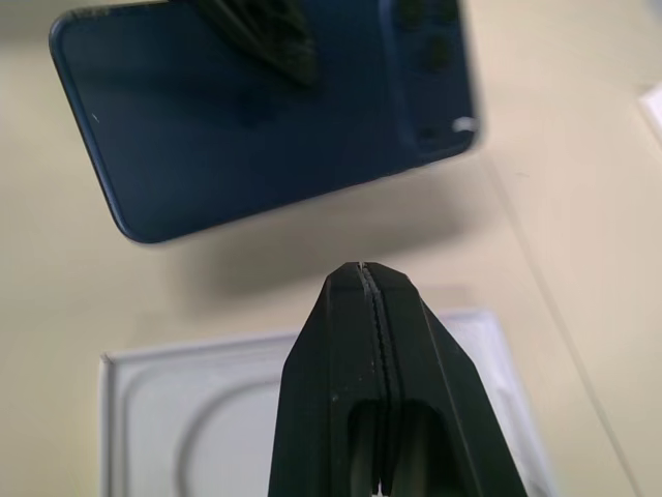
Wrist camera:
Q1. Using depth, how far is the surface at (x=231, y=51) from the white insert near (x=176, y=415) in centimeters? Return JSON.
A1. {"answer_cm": 13.4}

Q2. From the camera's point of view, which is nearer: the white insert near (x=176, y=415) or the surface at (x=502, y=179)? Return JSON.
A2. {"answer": "white insert near (x=176, y=415)"}

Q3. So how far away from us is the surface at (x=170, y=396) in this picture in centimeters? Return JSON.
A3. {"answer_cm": 16.0}

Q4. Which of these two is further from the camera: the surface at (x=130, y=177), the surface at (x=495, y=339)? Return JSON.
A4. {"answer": "surface at (x=495, y=339)"}

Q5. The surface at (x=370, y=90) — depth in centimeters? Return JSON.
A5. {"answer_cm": 14.2}

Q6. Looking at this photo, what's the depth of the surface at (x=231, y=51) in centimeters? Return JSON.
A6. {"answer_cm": 12.6}

